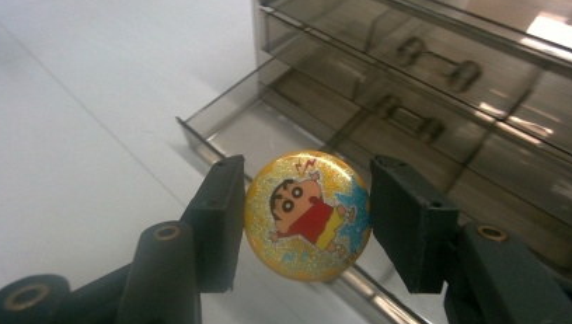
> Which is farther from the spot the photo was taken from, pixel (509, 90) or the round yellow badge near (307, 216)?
pixel (509, 90)
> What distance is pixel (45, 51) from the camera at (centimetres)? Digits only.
27.8
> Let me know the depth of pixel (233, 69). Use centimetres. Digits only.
26.4
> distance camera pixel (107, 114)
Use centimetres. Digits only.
23.3
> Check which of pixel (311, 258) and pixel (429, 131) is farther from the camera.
pixel (429, 131)
